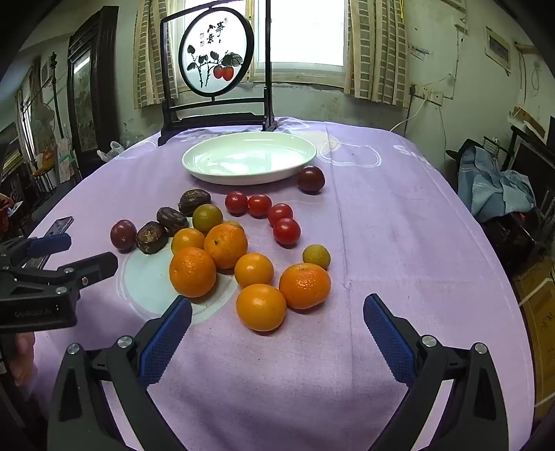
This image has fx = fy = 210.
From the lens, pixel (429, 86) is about 29.2 inches away.
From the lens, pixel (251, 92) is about 40.0 inches away.
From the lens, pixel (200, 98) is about 41.7 inches away.
